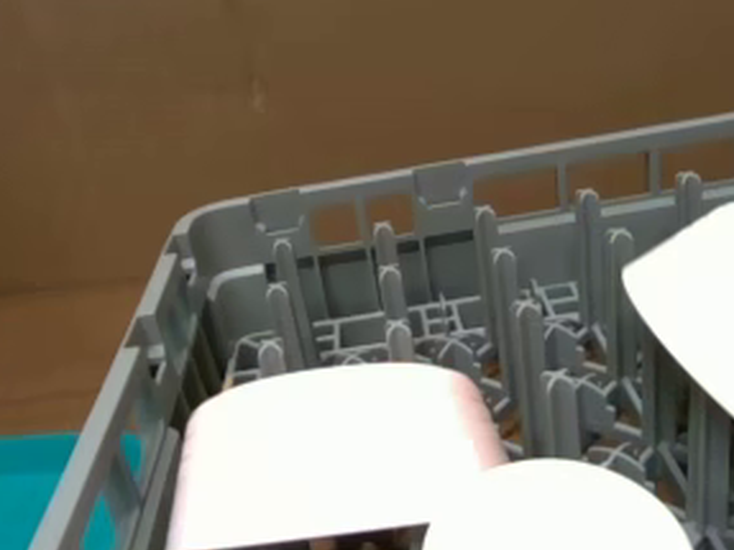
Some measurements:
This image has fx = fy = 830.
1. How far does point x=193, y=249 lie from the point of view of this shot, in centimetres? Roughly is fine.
It's about 45 centimetres away.
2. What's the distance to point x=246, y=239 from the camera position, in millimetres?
Its depth is about 476 millimetres.
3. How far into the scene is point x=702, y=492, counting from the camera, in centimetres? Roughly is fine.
The camera is 31 centimetres from point x=702, y=492.
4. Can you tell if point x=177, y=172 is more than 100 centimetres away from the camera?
no
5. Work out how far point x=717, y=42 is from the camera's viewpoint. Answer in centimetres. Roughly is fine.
Roughly 55 centimetres from the viewpoint.
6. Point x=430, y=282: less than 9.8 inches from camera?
no
